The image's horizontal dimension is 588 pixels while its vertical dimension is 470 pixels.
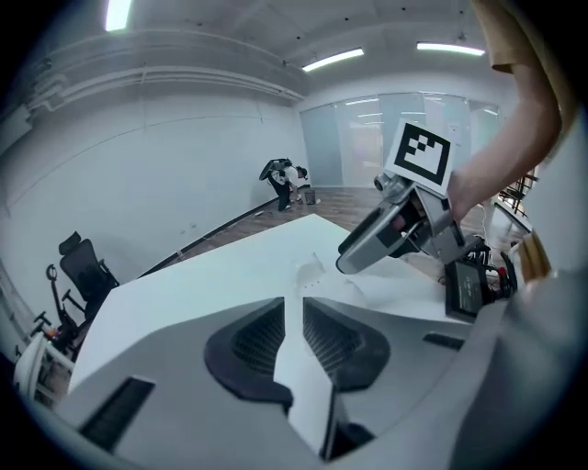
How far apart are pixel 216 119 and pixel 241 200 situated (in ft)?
5.589

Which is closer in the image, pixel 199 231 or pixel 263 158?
pixel 199 231

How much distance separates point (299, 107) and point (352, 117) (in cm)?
164.5

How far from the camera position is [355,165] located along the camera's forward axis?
3398 mm

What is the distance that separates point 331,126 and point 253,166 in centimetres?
246.2

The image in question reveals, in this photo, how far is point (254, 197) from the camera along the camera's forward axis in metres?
3.100

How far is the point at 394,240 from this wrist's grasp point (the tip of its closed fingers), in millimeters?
116

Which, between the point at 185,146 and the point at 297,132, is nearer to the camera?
the point at 185,146

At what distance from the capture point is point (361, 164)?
10.774 feet

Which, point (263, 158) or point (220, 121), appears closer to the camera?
point (220, 121)

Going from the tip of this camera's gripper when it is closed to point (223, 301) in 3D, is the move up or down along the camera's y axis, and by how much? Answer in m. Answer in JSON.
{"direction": "down", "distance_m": 0.101}

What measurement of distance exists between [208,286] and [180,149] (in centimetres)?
256.1

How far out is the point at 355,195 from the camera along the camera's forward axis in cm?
307.7

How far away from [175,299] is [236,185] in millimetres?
2799

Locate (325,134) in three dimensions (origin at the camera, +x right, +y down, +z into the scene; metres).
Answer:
(0.934, -2.829, 3.421)

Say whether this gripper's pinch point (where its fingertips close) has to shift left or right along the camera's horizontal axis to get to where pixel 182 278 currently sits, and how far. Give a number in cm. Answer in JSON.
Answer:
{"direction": "left", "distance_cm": 35.3}

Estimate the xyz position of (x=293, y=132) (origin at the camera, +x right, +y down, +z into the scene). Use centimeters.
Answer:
(1.9, -309.4, 371.1)

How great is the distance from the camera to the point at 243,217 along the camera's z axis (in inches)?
116.94

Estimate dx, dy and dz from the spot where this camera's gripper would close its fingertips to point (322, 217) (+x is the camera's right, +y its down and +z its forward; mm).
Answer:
(498, -337, 2267)

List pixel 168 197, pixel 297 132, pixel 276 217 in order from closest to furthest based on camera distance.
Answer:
pixel 168 197 < pixel 276 217 < pixel 297 132

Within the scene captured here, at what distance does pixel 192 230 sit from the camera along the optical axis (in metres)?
2.128

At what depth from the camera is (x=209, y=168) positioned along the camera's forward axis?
85.13 inches

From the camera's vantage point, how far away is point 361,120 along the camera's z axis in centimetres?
271.5

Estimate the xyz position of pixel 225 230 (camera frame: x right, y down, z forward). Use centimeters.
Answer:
(-131.3, -4.8, 255.3)

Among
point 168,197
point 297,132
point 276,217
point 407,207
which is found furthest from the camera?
point 297,132

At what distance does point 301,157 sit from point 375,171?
2334mm

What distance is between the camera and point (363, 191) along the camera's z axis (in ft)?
10.888
